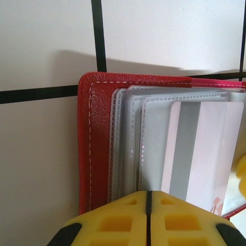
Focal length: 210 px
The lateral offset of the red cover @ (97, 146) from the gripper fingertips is 20 mm left.
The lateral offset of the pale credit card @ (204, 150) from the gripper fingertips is 31 mm right.
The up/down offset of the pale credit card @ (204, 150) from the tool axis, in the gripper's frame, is 10 mm up.
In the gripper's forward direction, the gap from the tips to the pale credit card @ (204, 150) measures 26 mm.
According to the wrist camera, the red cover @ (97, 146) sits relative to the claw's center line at 31 mm up.
